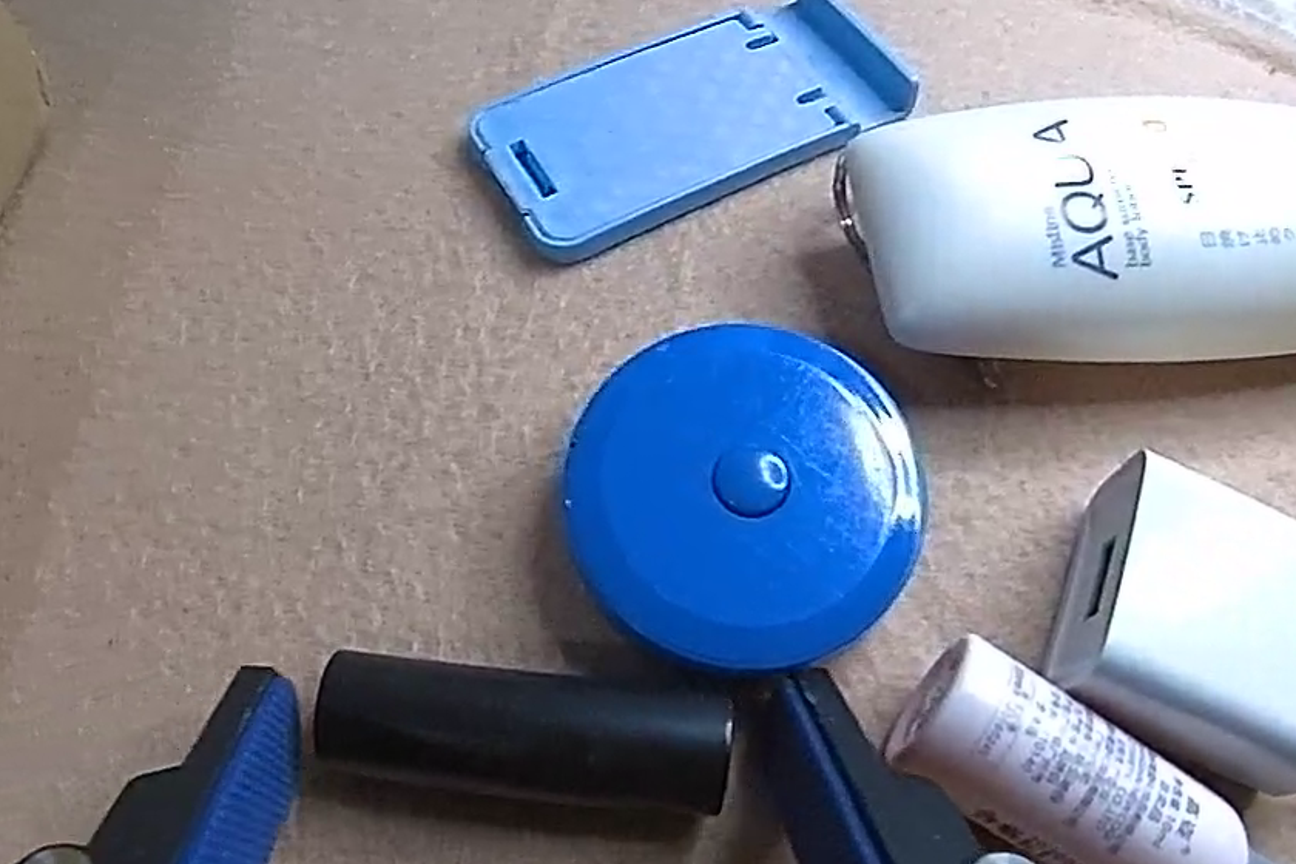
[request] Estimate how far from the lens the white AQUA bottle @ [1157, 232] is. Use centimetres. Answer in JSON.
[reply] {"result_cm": 11.8}
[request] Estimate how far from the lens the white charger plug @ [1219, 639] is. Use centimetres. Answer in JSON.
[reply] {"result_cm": 9.7}
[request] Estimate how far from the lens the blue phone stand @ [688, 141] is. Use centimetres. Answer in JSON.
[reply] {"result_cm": 15.7}
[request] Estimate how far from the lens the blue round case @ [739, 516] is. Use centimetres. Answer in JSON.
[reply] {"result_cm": 12.0}
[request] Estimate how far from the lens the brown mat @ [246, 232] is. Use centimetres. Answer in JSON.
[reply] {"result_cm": 16.3}
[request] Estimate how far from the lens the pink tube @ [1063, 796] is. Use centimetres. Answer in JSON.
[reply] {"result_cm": 9.5}
